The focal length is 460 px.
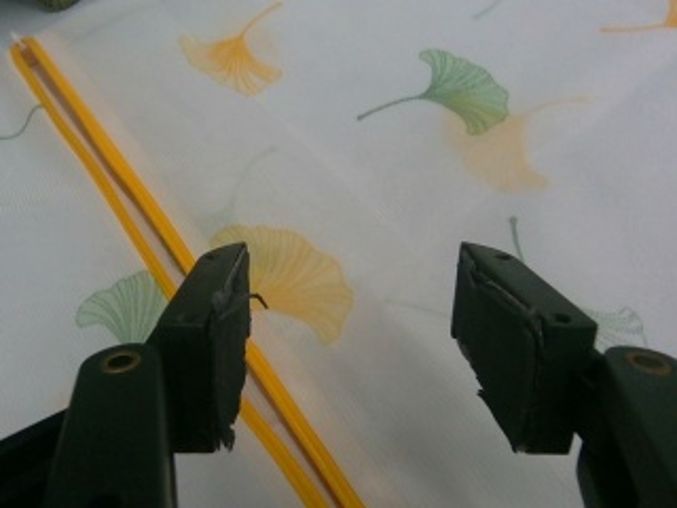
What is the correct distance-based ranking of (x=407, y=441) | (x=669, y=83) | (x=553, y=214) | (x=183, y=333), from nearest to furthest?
1. (x=183, y=333)
2. (x=407, y=441)
3. (x=553, y=214)
4. (x=669, y=83)

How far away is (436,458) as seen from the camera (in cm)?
13.0

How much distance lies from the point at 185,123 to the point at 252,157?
0.037 m

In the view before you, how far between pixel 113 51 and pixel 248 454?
201 mm

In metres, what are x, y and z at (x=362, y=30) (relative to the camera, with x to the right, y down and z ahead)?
(0.011, -0.106, 0.217)

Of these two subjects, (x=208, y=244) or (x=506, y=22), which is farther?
(x=506, y=22)

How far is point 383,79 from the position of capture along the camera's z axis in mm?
202

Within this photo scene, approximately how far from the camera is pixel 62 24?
234 millimetres

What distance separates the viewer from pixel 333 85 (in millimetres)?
202

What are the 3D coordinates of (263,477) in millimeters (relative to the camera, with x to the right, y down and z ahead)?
(-22, 64, 130)

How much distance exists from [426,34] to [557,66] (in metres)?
0.059

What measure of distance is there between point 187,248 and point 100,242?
0.035 metres

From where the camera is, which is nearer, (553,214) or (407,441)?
(407,441)

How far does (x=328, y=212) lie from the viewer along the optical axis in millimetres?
171

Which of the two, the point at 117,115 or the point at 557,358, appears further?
the point at 117,115

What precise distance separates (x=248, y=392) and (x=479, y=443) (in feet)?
0.226

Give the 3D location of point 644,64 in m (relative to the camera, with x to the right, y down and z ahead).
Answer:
(0.131, -0.081, 0.202)

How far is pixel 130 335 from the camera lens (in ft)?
0.498

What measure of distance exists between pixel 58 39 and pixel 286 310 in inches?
7.74

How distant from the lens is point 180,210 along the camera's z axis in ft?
0.573

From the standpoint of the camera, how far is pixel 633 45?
0.682 ft

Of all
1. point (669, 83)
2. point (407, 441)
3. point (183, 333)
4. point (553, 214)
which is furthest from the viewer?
point (669, 83)

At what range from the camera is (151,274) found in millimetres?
162
